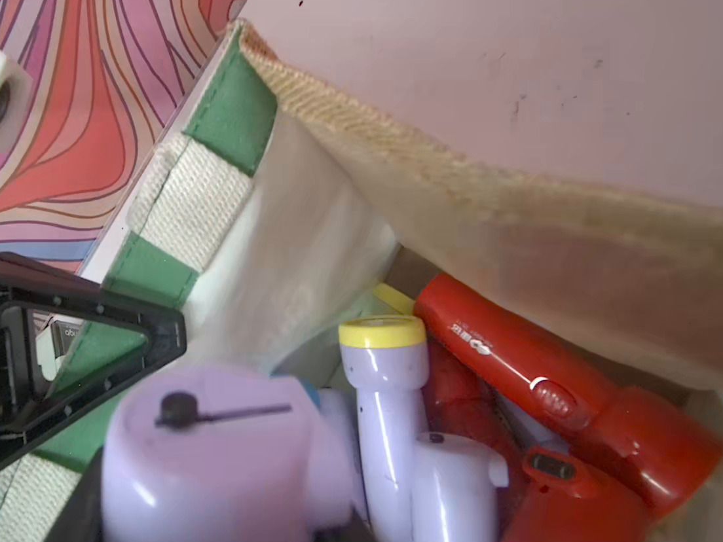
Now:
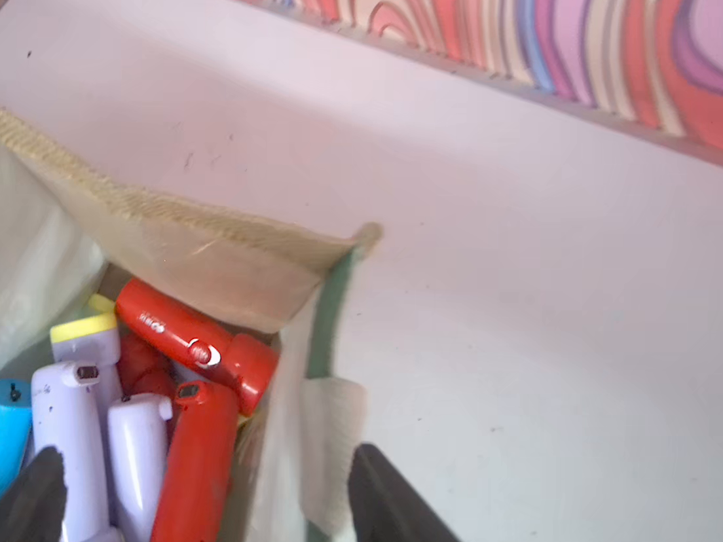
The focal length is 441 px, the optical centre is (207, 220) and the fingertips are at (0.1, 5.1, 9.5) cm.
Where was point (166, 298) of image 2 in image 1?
[495, 310]
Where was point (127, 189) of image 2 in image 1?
[510, 179]
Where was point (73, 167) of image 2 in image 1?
[397, 142]
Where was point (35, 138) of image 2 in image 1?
[341, 105]
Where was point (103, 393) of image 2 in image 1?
[408, 425]
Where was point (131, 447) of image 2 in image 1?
[444, 509]
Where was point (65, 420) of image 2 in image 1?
[365, 454]
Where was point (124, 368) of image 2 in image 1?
[430, 394]
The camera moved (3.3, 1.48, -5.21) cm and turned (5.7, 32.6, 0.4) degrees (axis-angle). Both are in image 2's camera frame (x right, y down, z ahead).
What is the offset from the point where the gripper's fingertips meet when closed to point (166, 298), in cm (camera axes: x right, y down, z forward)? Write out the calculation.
Match in image 1: (495, 310)
Lens distortion: small
With the camera's turn undone = (495, 310) rotated by (-5.7, -32.6, -0.4) degrees = (214, 338)
Shift in x = 214 - 166 = 48 px
Pixels from centre = 214 - 207 = 7 px
Depth = (focal length * move right - pixels from centre * move ahead) / shift = (441 * 3.3 - 7 * (-5.21)) / 48 = (1455.3 - (-36.47)) / 48 = 1491.77 / 48 = 31.1 cm
Right of the camera ~ -2.9 cm
Down from the camera ~ 5.1 cm
From the fingertips = (right, down, depth) - fingertips = (-2.9, 5.1, 31.1) - (0.1, 5.1, 9.5) = (-3.0, 0.0, 21.6) cm
Between the fingers? no
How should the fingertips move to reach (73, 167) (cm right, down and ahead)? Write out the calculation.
Match in image 1: (397, 142)
Lens distortion: small
With the camera's turn undone = (397, 142) rotated by (-5.7, -32.6, -0.4) degrees = (134, 191)
Shift in x = 134 - 73 = 61 px
Pixels from centre = 134 - 207 = -73 px
Depth = (focal length * move right - pixels from centre * move ahead) / shift = (441 * 3.3 - (-73) * (-5.21)) / 61 = (1455.3 - 380.33) / 61 = 1074.97 / 61 = 17.6 cm
Right of the camera = (x - centre x) * depth / focal length = (73 - 207) * 17.6 / 441 = -5.3 cm
Down from the camera = (y - centre y) * depth / focal length = (167 - 220) * 17.6 / 441 = -2.1 cm
From the fingertips = (right, down, depth) - fingertips = (-5.3, -2.1, 17.6) - (0.1, 5.1, 9.5) = (-5.4, -7.2, 8.1) cm
Between the fingers? no
